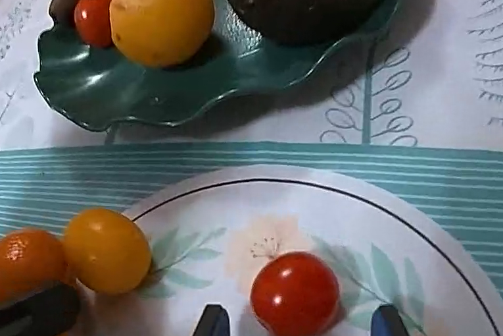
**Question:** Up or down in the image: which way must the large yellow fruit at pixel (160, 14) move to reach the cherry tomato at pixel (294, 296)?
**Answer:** Down.

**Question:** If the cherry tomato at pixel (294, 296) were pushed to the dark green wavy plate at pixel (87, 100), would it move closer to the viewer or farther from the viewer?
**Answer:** Farther.

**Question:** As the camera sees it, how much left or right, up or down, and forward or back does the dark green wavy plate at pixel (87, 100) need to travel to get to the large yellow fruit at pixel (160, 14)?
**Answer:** Right: 0.05 metres, then up: 0.03 metres, then back: 0.02 metres.

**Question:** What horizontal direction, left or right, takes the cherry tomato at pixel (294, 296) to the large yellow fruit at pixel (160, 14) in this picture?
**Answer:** Left.

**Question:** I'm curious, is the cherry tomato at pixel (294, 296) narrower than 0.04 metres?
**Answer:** Yep.

